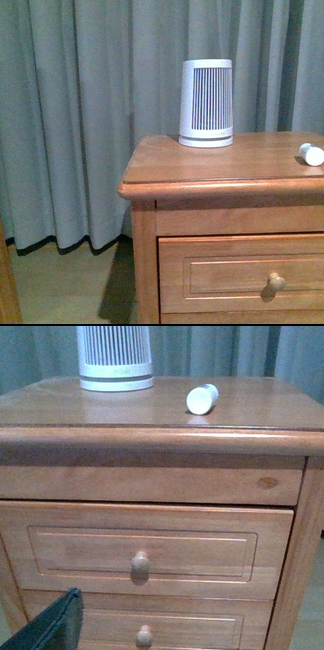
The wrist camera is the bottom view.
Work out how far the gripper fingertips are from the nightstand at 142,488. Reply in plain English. The straight-line distance between the gripper tips and the nightstand at 142,488 is 12.2 inches.
